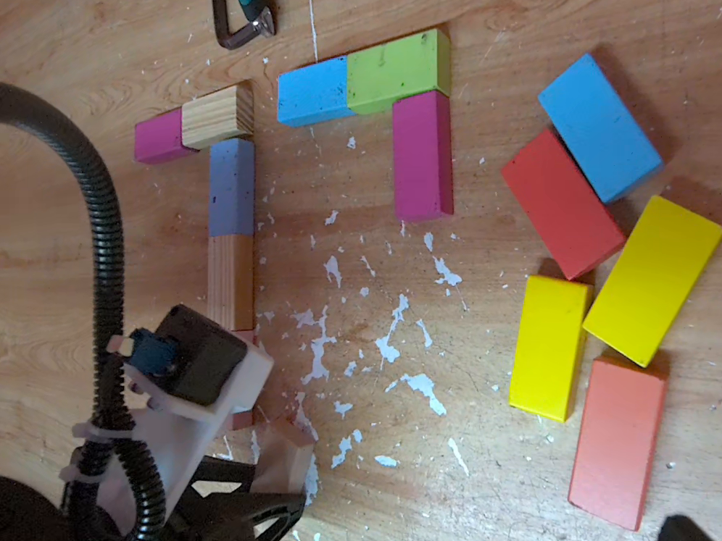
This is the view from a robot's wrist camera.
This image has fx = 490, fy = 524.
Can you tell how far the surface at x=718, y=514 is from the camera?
17.3 cm
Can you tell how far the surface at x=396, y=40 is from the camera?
29.0 cm
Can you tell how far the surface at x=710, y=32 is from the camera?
18.0 cm
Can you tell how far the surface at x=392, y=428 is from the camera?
27.8 cm
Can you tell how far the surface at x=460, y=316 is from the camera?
25.2 cm
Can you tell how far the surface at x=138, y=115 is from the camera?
46.0 cm
